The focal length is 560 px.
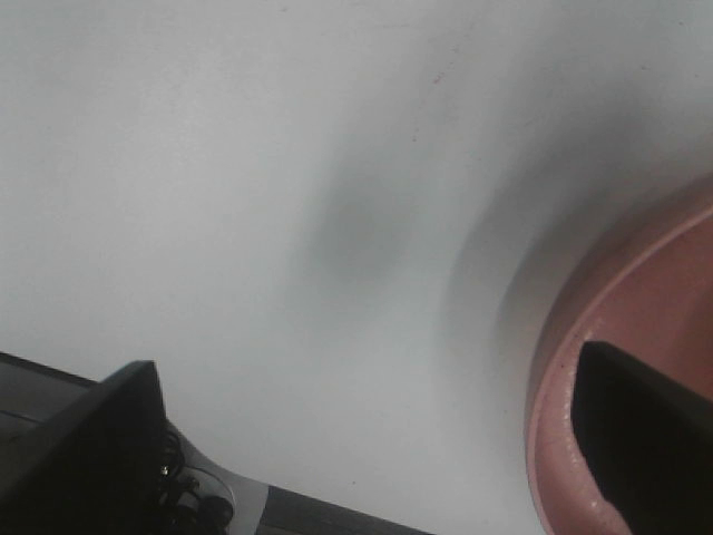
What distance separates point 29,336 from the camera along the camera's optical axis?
0.737 ft

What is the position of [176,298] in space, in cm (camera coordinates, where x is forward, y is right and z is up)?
(22.1, -7.1, -2.0)

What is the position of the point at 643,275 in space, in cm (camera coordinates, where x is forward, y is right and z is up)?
(21.3, 10.9, -1.1)

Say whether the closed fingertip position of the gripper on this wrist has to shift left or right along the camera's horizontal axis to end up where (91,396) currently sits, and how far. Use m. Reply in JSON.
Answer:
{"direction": "left", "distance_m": 0.043}

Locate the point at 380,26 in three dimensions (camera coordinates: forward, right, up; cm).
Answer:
(19.2, 0.8, 7.6)

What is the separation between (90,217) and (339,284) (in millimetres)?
97

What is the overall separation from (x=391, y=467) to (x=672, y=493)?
17.1cm

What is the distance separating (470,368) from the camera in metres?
0.23

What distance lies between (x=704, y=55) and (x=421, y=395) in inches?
6.48

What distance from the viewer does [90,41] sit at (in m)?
0.19

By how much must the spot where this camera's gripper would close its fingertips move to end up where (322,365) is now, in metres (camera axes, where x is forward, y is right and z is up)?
(0.108, -0.014, -0.017)

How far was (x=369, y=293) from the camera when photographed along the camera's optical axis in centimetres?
22.0

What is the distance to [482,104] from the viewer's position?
0.20m

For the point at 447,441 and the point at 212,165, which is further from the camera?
the point at 447,441

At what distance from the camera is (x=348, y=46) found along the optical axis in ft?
0.64

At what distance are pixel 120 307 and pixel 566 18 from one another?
0.644ft

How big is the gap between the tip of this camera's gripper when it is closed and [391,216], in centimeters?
10.2

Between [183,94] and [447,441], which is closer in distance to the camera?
[183,94]

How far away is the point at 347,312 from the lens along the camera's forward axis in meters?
0.22

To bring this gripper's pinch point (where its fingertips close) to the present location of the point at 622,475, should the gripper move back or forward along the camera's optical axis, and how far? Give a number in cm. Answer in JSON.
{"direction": "back", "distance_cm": 2.1}

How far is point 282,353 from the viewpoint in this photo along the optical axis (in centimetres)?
22.7

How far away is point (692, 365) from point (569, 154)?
0.10 meters

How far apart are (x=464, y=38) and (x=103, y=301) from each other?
0.17 metres

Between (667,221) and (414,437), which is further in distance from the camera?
(414,437)

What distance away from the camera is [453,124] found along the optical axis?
202mm
